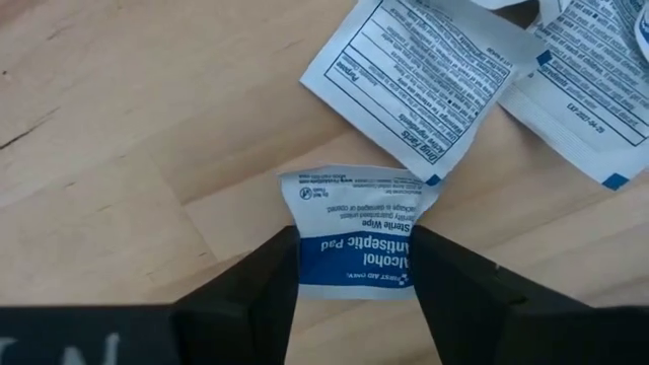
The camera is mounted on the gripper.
How far away does point (214, 45) sit from the point where this was shot?
A. 17 centimeters
B. 8 centimeters
C. 35 centimeters
B.
Estimate the depth separation of point (424, 347) relative to point (247, 44).
A. 9 centimeters
B. 3 centimeters
C. 14 centimeters
D. 5 centimeters
B.
How far is point (417, 152) from where the picture was taken?
A. 9 centimeters
B. 4 centimeters
A.
Find the depth of point (78, 160).
A. 15 centimeters
B. 9 centimeters
C. 26 centimeters
D. 43 centimeters
B.
What's the camera depth reading for point (46, 100)?
A. 9 centimeters
B. 1 centimeter
C. 5 centimeters
D. 3 centimeters
A.
